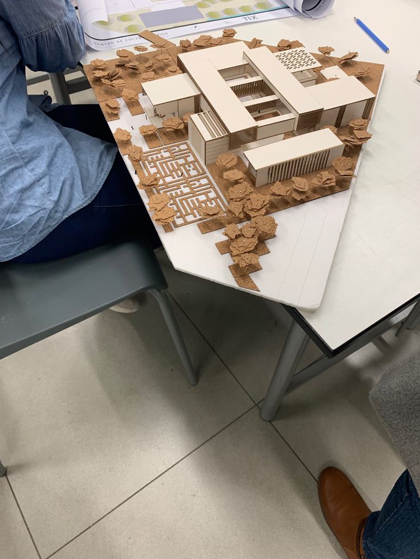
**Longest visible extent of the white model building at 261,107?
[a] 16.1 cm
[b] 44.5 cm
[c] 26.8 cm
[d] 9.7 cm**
[b]

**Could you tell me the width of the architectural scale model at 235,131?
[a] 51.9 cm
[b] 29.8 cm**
[a]

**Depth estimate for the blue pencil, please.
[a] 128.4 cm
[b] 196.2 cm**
[a]

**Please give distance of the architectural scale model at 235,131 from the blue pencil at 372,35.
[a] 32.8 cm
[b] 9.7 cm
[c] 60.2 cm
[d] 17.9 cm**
[c]

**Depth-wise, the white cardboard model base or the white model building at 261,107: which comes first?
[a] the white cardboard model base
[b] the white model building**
[a]

